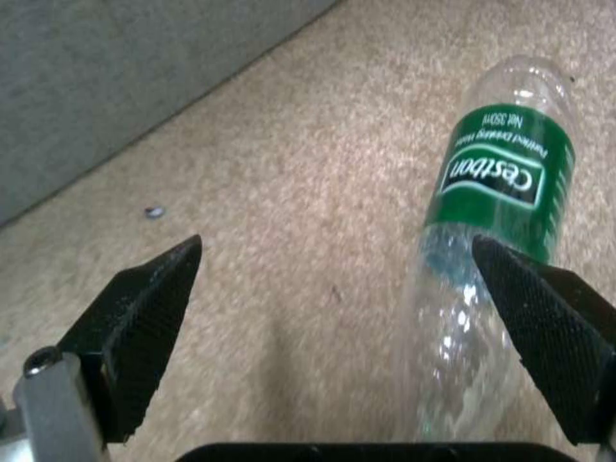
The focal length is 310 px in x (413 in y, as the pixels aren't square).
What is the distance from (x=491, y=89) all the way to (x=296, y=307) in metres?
0.173

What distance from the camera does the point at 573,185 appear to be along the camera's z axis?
0.245 meters

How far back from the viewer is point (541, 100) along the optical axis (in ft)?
0.637

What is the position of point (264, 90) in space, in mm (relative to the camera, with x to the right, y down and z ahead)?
(-38, -95, 279)

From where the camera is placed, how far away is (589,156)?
0.252m

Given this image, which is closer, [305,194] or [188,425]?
[188,425]

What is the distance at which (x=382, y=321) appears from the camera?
0.213 metres

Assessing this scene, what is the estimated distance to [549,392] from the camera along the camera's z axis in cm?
8.8

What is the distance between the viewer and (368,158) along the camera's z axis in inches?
10.31

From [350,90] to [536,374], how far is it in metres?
0.235

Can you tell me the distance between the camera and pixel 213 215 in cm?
24.1

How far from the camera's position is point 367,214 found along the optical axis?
0.243 meters

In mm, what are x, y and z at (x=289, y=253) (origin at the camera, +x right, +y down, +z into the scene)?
(-13, 12, 231)

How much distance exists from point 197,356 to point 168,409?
0.094 ft

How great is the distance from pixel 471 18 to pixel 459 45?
31 mm

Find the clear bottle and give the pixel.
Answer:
[490, 212]
